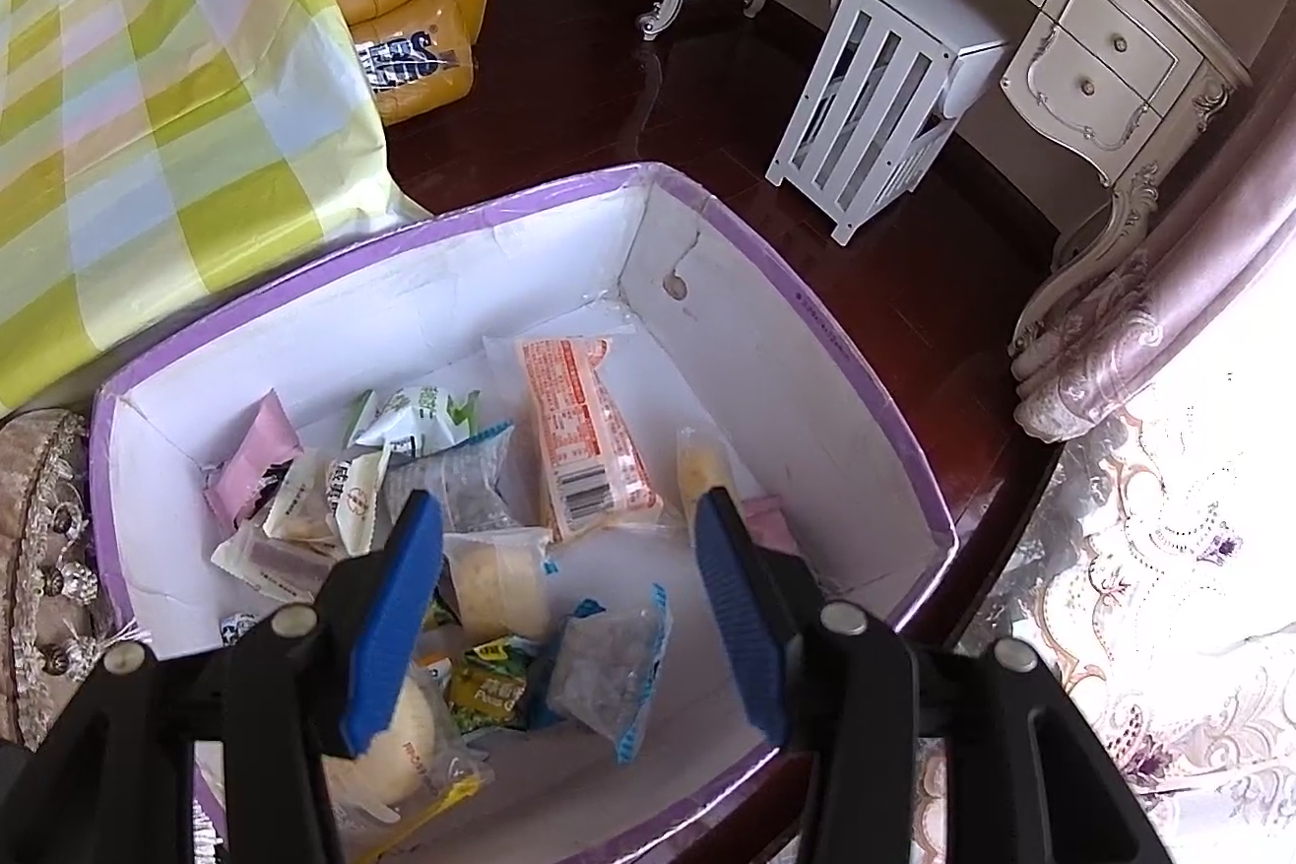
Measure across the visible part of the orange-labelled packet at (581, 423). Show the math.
True size: about 9.2 cm
Edge pixels: (558, 338), (608, 519)
Size in the image = sqrt((608 - 558)^2 + (519 - 338)^2) = 188 px
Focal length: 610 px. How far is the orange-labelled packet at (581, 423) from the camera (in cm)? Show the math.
Distance = focal length * true size / size in the image = 610 * 9.2 / 188 = 29.9 cm
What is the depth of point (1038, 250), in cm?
121.1
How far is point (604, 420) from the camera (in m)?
0.287
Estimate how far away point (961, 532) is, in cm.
83.3
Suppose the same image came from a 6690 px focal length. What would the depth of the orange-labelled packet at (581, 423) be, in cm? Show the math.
Distance = focal length * true size / size in the image = 6690 * 9.2 / 188 = 327.4 cm
